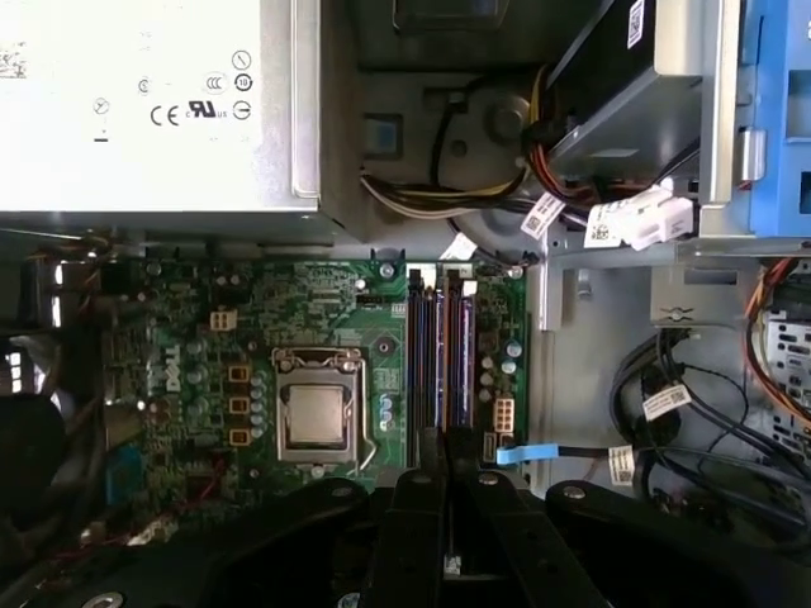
[request] Would a ruler show the CPU socket at pixel (319, 380) as wider than 70mm?
[reply] nope
[request] Tell me the distance from the viewpoint to the green motherboard at pixel (260, 373).
[reply] It's roughly 285mm from the lens.
[request] What distance separates the CPU socket at pixel (319, 380) from the camera?
[reply] It's about 284mm away.
